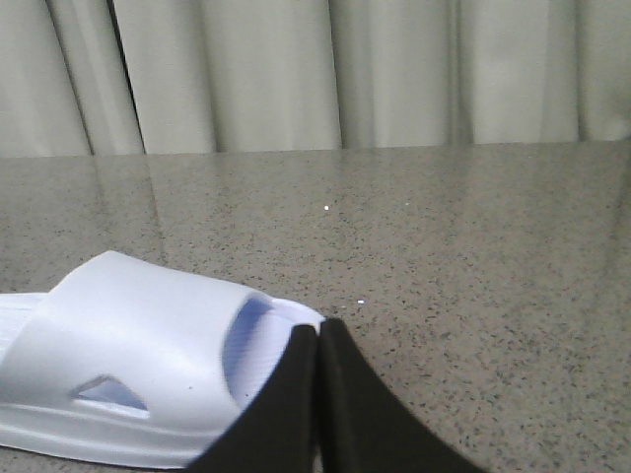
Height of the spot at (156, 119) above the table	4.6 cm
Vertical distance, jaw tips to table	8.6 cm
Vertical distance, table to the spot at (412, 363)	0.0 cm
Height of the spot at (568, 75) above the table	7.6 cm
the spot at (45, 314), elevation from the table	5.9 cm
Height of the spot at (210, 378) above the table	3.7 cm
